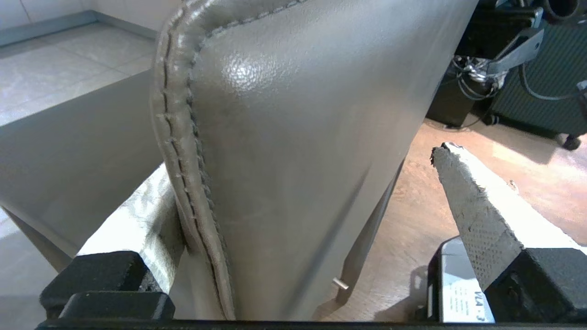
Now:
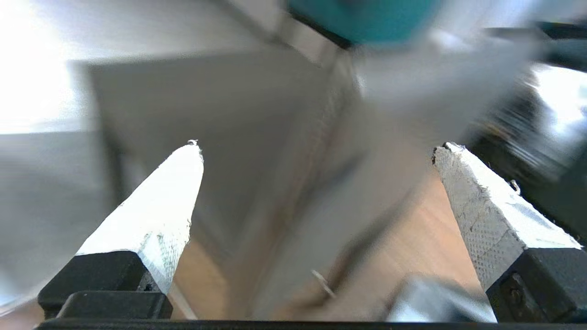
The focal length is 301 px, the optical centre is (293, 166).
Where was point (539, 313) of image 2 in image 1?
on the gripper
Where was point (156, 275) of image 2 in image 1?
on the gripper
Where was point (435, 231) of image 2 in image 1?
[427, 179]
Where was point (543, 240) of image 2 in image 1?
on the gripper
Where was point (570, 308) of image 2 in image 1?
on the gripper
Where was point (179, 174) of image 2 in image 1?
moved
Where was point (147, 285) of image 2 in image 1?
on the gripper
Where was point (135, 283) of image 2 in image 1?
on the gripper
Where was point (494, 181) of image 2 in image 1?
on the gripper
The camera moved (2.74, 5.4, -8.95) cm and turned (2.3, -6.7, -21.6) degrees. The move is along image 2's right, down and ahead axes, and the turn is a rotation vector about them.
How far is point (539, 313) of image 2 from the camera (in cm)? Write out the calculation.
In image 1: it moves with the camera, so can't triangulate
Depth by eye ≈ 7.0 cm
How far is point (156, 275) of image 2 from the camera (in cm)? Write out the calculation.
In image 1: it moves with the camera, so can't triangulate
Depth by eye ≈ 8.4 cm
